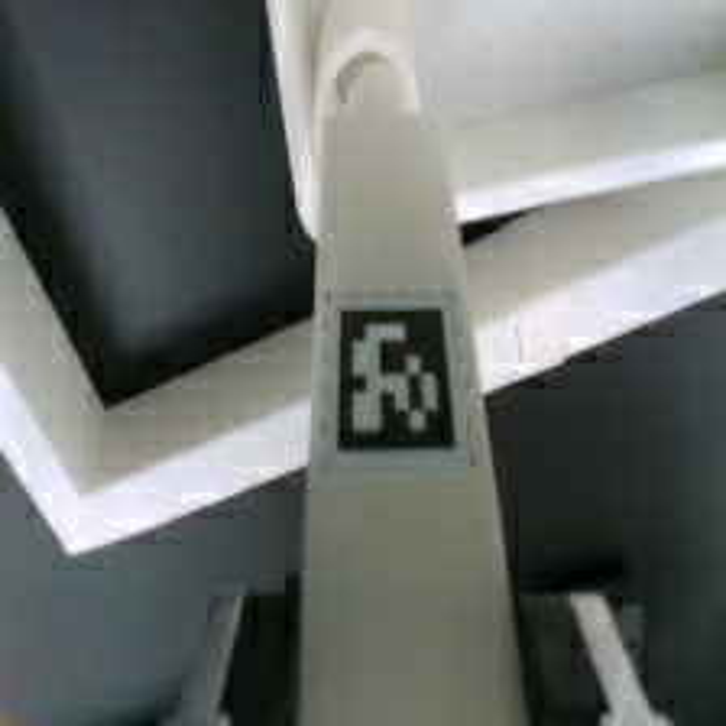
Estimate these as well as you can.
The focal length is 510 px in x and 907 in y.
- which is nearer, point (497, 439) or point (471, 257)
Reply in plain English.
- Point (471, 257) is nearer the lens.
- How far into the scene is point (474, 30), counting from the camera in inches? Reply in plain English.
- Depth: 7.0 inches.
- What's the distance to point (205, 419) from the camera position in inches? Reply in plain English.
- Roughly 8.7 inches from the viewpoint.
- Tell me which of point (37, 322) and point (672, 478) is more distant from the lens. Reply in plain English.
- Farther: point (672, 478)
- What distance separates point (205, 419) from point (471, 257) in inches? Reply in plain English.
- Estimated: 4.7 inches.
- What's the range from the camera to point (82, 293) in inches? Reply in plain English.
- About 8.7 inches.
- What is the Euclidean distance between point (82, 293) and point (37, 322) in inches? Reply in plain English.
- approx 0.7 inches
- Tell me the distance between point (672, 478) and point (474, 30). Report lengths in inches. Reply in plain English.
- Just about 7.4 inches.
